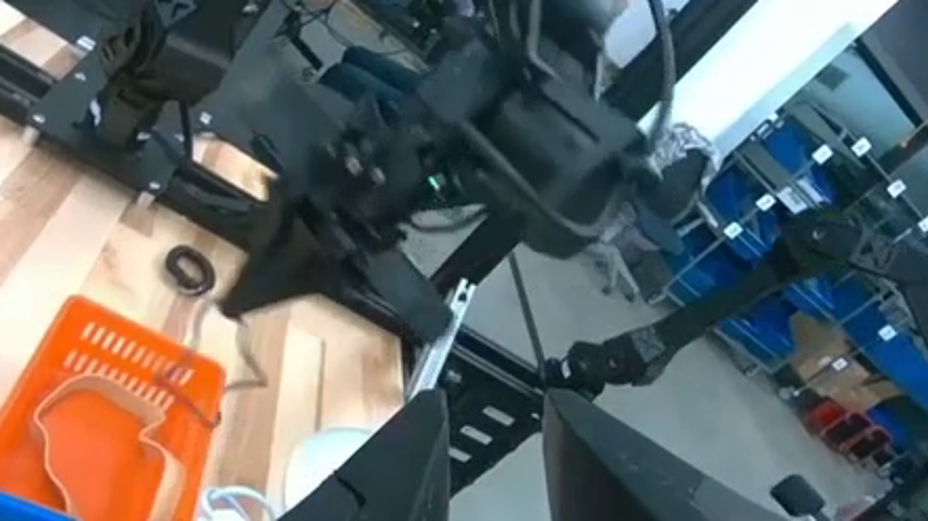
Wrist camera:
The along-axis distance from the fingertips to the basket located at [97, 345] works out to 0.319 m.
Lining my fingers up with the basket located at [97, 345] takes a sideways move of 0.242 m to the left.
